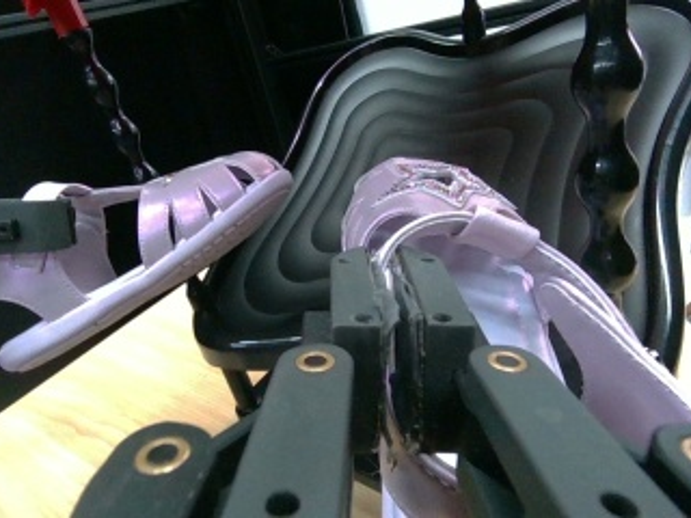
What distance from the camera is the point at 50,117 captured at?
102.2 cm

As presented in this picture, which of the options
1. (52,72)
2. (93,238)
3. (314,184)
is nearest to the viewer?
(93,238)

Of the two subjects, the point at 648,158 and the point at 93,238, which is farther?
the point at 93,238

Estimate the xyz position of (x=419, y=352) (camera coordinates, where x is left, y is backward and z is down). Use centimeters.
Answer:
(-1.2, -7.8, 1.6)

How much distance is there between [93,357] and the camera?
20.08 inches

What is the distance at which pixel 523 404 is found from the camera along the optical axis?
0.203ft

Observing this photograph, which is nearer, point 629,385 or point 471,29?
point 629,385

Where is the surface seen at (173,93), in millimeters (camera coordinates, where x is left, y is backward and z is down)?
(464, -1261, -447)

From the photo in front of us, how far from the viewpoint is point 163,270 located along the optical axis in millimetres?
224

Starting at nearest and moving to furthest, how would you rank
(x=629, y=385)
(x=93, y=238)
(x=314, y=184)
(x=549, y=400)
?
(x=549, y=400) < (x=629, y=385) < (x=93, y=238) < (x=314, y=184)

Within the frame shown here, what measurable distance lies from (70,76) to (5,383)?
0.697 m

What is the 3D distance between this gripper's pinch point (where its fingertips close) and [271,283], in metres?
0.211

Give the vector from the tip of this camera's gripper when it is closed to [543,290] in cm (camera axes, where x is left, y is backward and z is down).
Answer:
(-4.4, -1.0, 0.2)

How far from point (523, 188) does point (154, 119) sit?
118.5 cm

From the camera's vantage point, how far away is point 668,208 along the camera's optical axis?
0.211m

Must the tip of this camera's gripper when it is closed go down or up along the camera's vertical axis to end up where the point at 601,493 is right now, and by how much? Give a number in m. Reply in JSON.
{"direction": "down", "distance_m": 0.018}

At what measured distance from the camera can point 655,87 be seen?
24.9 cm

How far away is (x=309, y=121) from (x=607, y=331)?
13.19 inches

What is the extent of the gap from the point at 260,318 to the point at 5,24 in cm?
103.8

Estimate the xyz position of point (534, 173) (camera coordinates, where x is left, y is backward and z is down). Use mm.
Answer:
(-105, -260, -47)

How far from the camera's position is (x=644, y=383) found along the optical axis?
9.1 centimetres

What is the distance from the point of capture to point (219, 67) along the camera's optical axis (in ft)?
4.465

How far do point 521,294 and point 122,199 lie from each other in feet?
0.692

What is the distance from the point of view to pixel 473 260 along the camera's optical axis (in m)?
0.136

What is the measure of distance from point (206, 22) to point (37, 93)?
0.506 meters

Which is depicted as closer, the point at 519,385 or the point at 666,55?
the point at 519,385

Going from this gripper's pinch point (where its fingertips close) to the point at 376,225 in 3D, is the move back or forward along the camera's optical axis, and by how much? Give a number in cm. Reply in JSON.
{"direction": "forward", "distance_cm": 4.2}
